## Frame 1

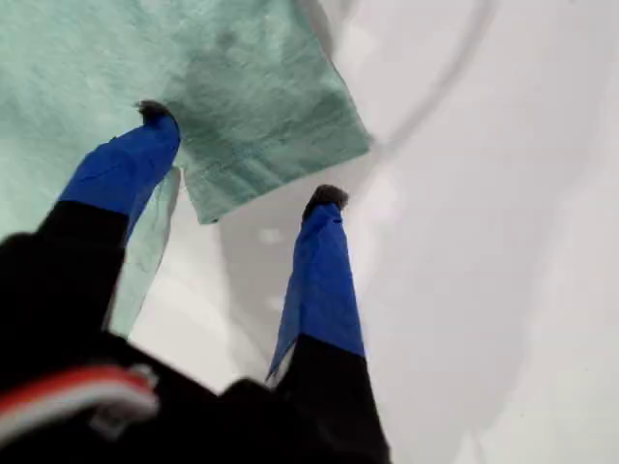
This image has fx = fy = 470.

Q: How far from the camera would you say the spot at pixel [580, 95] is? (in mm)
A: Around 157 millimetres.
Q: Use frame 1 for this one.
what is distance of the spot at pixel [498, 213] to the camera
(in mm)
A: Around 184 millimetres.
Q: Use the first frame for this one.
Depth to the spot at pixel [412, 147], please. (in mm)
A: Around 178 millimetres.
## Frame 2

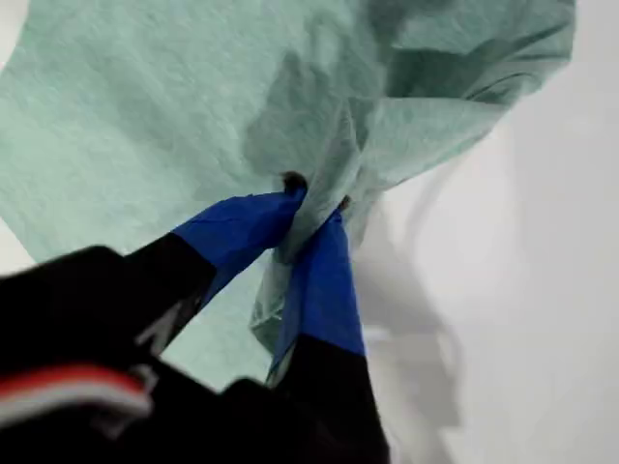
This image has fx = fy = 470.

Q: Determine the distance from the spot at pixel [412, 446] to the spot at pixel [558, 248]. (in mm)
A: Around 137 millimetres.
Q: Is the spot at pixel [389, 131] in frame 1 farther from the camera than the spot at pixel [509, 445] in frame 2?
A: No.
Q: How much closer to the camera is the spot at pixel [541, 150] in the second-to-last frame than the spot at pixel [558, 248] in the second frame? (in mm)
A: 27 millimetres.
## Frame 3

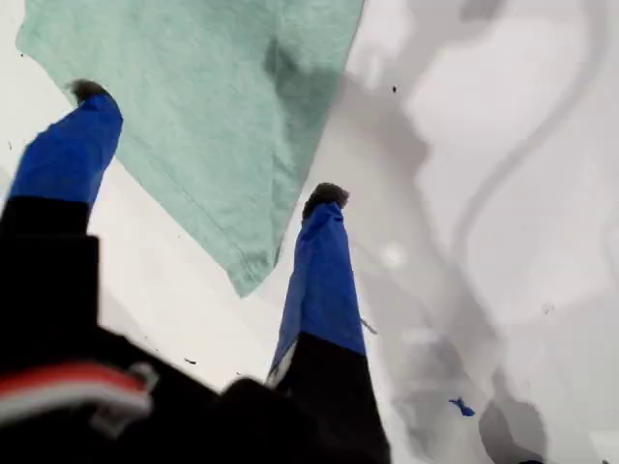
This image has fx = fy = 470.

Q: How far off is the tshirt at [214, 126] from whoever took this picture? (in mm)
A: Around 281 millimetres.
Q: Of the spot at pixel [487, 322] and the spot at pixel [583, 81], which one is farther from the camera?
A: The spot at pixel [487, 322].
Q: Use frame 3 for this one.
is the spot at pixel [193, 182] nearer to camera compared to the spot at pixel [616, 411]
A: No.
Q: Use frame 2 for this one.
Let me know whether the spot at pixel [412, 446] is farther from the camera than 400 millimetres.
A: No.
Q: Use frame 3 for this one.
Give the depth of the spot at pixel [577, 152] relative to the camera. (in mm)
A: Around 197 millimetres.
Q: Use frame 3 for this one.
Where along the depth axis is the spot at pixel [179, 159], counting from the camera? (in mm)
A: Around 304 millimetres.
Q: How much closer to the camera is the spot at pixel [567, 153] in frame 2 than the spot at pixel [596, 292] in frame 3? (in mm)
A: 32 millimetres.
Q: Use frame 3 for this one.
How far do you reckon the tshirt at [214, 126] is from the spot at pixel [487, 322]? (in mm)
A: Around 185 millimetres.
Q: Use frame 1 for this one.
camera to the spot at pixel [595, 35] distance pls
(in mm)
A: Around 148 millimetres.
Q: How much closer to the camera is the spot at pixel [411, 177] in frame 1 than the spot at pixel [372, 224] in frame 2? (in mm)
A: 31 millimetres.
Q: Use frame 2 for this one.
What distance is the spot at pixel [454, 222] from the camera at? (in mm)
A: Around 204 millimetres.
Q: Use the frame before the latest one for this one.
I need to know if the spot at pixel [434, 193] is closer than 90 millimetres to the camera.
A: No.
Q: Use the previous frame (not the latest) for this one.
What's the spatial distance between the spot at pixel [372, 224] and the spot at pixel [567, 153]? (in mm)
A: Around 81 millimetres.
